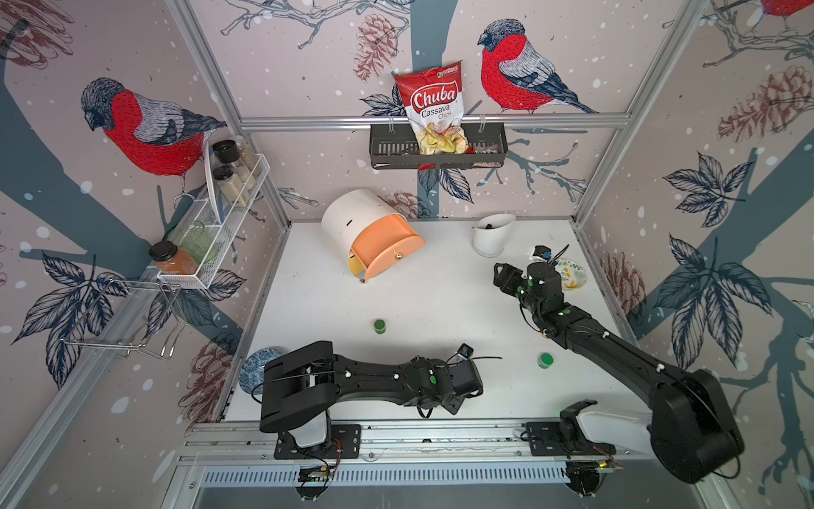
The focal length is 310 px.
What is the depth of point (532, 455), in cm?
72.8
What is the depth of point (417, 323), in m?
0.95
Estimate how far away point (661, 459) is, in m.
0.44
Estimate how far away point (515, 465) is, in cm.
71.8
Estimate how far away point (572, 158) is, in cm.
109.3
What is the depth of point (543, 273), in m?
0.65
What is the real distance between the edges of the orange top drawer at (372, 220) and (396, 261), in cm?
13.8
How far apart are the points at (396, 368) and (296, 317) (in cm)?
53.2
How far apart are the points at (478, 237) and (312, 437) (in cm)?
73.6
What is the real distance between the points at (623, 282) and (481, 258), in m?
0.47
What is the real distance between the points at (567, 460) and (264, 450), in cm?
71.8
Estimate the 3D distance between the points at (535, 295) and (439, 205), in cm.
64.8
